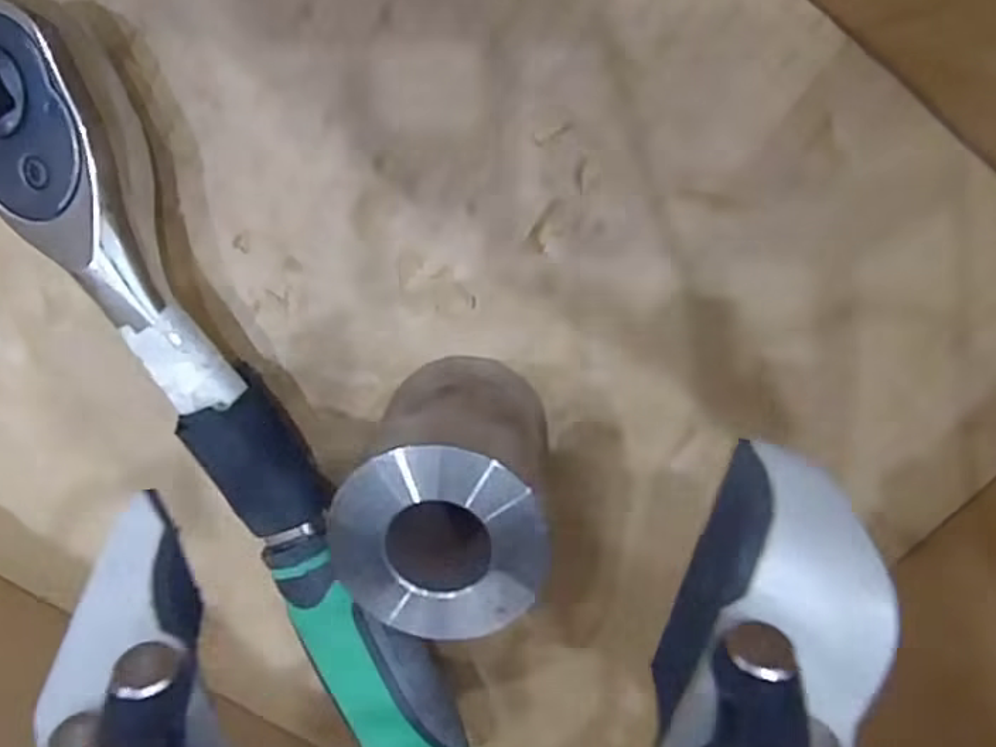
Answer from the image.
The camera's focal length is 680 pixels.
The estimate for the length of the grey metal cylinder at (436, 529) is 57 millimeters.
The width of the grey metal cylinder at (436, 529) is 36 millimeters.
Between the green handle and the grey metal cylinder at (436, 529), the one that comes first in depth is the grey metal cylinder.
